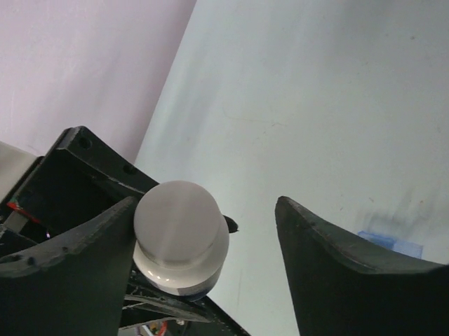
the white bottle lateral displacement	1.1 cm to the left
range to the white bottle	12.9 cm
